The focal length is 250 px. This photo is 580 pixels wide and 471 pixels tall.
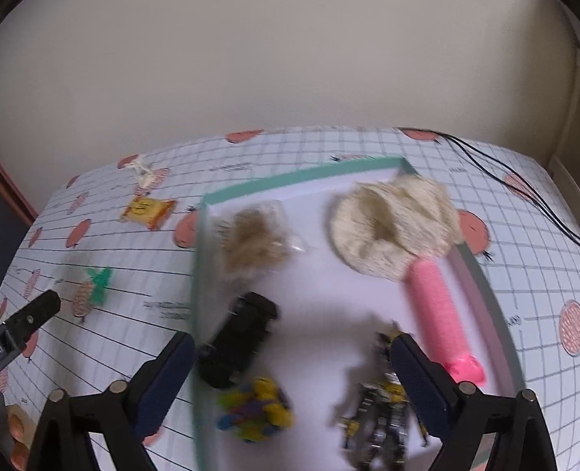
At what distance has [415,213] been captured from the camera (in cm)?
17.3

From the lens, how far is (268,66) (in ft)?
1.211

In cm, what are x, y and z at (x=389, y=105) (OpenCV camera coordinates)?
(17.5, -23.8, 38.2)

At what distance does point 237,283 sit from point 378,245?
12.2cm

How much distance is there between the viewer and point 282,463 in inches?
4.67

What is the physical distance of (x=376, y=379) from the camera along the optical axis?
0.149m

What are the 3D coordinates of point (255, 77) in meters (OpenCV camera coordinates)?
(-0.061, -0.289, 0.388)

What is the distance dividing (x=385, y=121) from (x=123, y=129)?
1.947 ft

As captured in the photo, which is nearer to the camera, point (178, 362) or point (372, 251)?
point (178, 362)

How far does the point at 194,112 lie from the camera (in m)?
0.453

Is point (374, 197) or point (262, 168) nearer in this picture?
point (374, 197)

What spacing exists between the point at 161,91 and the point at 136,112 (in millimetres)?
95

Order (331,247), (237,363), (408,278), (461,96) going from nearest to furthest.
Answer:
(237,363) < (408,278) < (331,247) < (461,96)

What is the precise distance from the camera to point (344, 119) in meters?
0.424

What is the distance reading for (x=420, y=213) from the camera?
0.173 m

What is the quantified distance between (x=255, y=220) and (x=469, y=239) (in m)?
0.216

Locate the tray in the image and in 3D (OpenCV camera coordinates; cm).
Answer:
[306, 175], at (1.8, -6.5, 26.6)

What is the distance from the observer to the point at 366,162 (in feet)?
0.860

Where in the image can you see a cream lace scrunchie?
(394, 226)

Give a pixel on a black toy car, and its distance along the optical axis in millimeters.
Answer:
(241, 342), 158 millimeters

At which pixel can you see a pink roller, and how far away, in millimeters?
(441, 322), 145 millimeters
